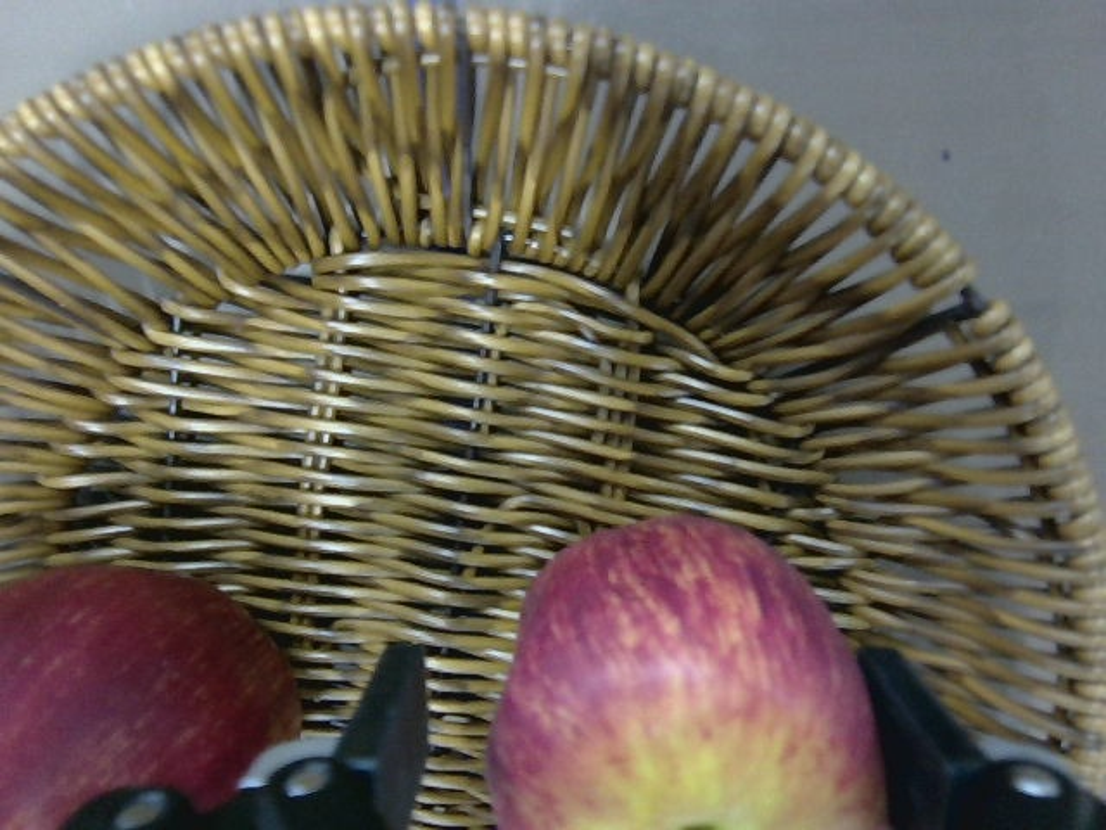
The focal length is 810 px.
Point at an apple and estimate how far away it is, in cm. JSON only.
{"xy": [685, 692], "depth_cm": 11.2}
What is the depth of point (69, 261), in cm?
15.7
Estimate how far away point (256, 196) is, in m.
0.160
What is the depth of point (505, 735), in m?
0.124
